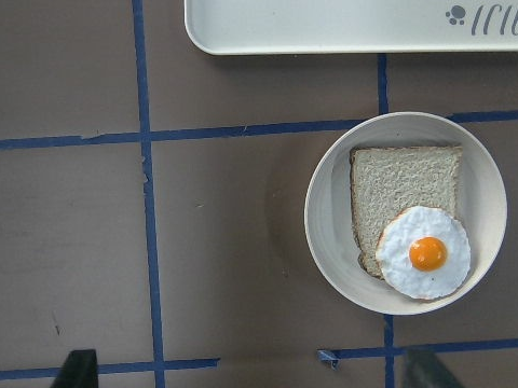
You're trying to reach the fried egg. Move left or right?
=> right
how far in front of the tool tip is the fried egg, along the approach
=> about 32.1 centimetres
